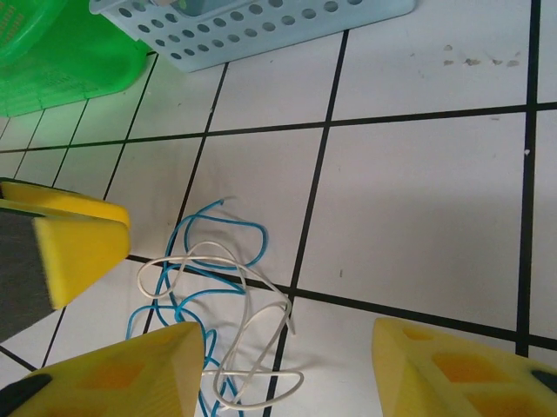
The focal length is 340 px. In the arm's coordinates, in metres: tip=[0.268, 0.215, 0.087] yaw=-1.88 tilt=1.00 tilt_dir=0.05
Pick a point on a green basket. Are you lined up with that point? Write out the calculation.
Green basket: at (60, 60)
Spot straight below the gripper: (368, 351)
Gap right in the picture: about -0.205 m
Gap up in the picture: about 0.228 m
Picture right, in the arm's axes = (cos(yaw), sin(yaw)) = (cos(-1.88), sin(-1.88)) = (-0.304, -0.953)
Picture up, in the arm's axes = (-sin(yaw), cos(yaw)) = (0.953, -0.304)
Move = gap right * picture right + gap up * picture up = -0.205 * (-0.304, -0.953) + 0.228 * (0.953, -0.304) = (0.280, 0.126) m
Target = tip + move = (0.268, 0.215) + (0.280, 0.126) = (0.548, 0.341) m
Length of the move = sqrt(0.280^2 + 0.126^2) = 0.307 m
Lined up (within 0.02 m)? 0.307 >= 0.02, so no
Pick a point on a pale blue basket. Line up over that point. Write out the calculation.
Pale blue basket: at (261, 22)
Spot straight below the gripper: (368, 351)
Gap right in the picture: about -0.033 m
Gap up in the picture: about 0.198 m
Picture right, in the arm's axes = (cos(yaw), sin(yaw)) = (cos(-1.88), sin(-1.88)) = (-0.304, -0.953)
Picture up, in the arm's axes = (-sin(yaw), cos(yaw)) = (0.953, -0.304)
Move = gap right * picture right + gap up * picture up = -0.033 * (-0.304, -0.953) + 0.198 * (0.953, -0.304) = (0.199, -0.029) m
Target = tip + move = (0.268, 0.215) + (0.199, -0.029) = (0.467, 0.186) m
Length of the move = sqrt(0.199^2 + (-0.029)^2) = 0.201 m
Lined up already (within 0.02 m)? 0.201 >= 0.02, so no
